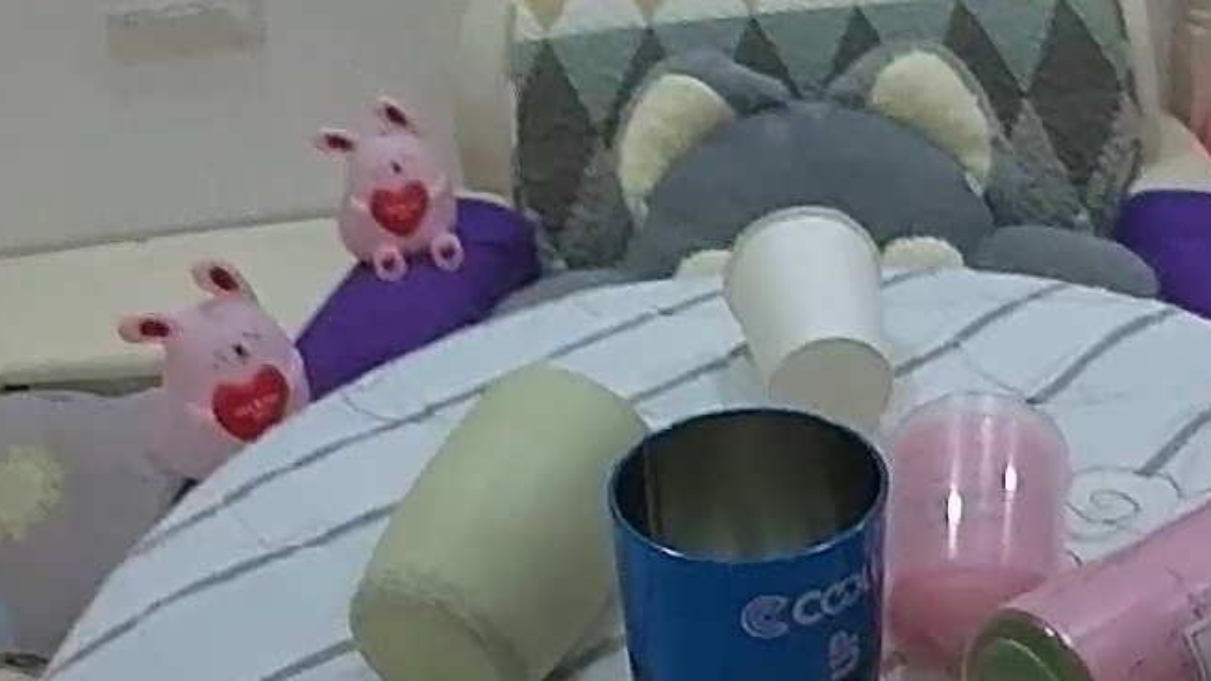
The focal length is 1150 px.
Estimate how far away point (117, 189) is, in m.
1.52
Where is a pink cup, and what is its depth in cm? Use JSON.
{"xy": [976, 467], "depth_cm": 33.1}
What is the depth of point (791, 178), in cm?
99.9
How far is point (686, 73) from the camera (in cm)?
107.1
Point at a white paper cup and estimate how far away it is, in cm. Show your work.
Pixel: (802, 276)
Opposite edges: (743, 331), (882, 313)
Span in the image = sqrt((882 - 743)^2 + (331 - 313)^2) = 140 px
True span ≈ 5.7 cm
Distance = focal length * true span / span in the image = 1150 * 5.7 / 140 = 46.8 cm
